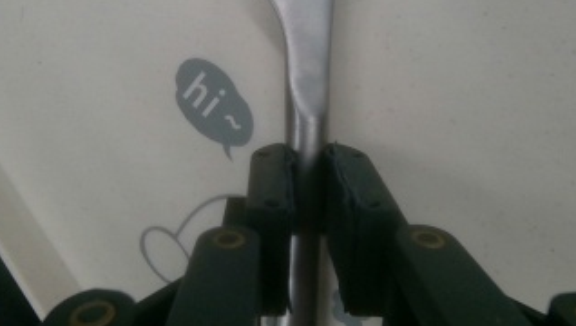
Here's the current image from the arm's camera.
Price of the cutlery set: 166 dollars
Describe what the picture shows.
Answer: A dark two-fingered gripper is closed around a silver metal utensil over a pale surface printed with a grey speech bubble and part of a line drawing.
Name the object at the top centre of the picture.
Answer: It is a silver metal utensil, with only its handle and part of its wider upper section in view.
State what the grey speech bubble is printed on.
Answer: The speech bubble is on the pale, off-white surface.
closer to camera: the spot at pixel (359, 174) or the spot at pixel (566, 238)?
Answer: The spot at pixel (359, 174)
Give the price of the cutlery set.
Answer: 166 dollars
